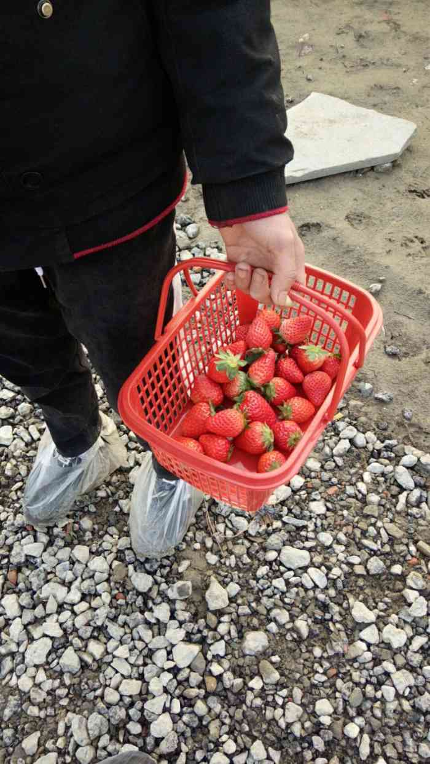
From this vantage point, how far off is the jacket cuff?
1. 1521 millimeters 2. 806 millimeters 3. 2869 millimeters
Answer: 2
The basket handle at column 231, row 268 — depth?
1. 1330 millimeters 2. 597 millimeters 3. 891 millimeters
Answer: 3
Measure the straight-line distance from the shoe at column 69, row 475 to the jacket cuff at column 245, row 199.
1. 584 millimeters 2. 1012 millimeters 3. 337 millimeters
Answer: 1
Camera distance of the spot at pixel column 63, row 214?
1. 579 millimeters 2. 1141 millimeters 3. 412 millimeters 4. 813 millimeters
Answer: 4
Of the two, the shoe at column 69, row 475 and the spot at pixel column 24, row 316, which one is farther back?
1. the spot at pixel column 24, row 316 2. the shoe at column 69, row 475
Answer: 2
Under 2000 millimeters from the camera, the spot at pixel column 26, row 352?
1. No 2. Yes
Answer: 2
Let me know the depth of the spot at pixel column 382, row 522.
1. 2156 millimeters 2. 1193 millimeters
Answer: 2
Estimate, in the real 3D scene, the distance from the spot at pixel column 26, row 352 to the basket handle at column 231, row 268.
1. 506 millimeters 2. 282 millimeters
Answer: 2
